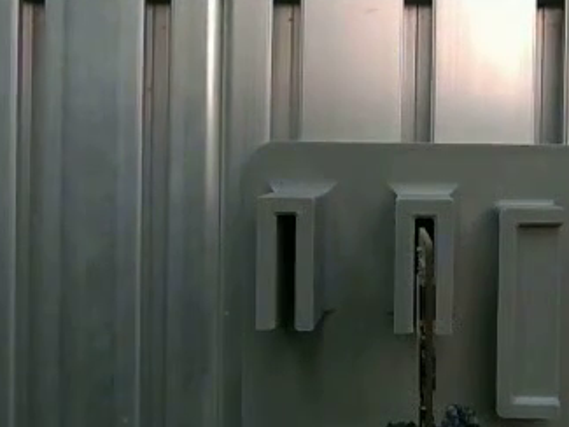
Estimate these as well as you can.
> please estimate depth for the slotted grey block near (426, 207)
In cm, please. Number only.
17.7
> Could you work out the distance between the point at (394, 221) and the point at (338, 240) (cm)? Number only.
1.7
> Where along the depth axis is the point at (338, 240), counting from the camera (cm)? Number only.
20.3
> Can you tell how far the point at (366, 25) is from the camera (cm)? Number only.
20.2
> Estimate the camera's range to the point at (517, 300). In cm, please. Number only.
18.7
